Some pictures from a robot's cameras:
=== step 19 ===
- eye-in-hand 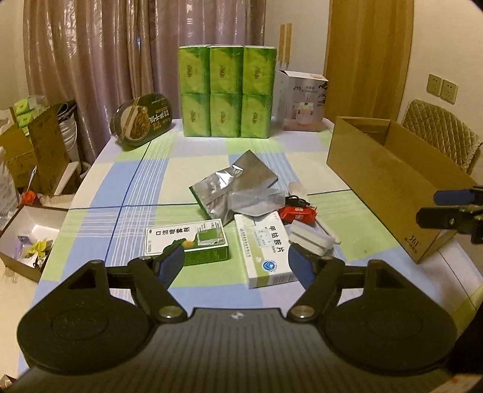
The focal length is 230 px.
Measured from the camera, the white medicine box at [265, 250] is 29 cm away.
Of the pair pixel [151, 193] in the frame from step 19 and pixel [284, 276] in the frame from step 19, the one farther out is pixel [151, 193] in the frame from step 19.
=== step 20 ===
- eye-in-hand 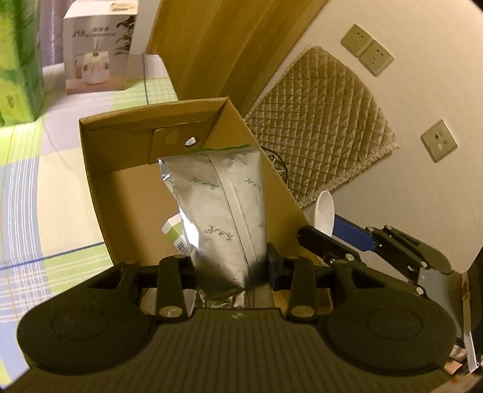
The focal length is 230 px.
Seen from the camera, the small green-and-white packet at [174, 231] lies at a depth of 26 cm.
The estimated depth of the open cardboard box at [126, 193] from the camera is 31 cm.
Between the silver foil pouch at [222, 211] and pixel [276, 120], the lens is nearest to the silver foil pouch at [222, 211].
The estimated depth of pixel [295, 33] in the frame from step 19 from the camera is 84 cm.
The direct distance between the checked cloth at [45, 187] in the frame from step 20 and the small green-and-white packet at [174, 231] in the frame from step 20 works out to 22 cm.
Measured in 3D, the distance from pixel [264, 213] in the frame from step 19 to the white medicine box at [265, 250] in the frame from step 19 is 7 cm.
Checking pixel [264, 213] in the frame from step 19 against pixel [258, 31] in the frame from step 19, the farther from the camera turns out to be pixel [258, 31] in the frame from step 19.
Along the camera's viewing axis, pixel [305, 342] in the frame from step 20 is 5 cm out.
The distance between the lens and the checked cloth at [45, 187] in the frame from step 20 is 25 cm.
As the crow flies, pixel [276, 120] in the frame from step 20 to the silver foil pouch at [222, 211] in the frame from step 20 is 68 cm.
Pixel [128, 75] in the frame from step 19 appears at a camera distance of 123 cm.
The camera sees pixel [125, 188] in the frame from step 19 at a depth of 42 cm.
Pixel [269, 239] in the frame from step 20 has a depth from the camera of 33 cm.
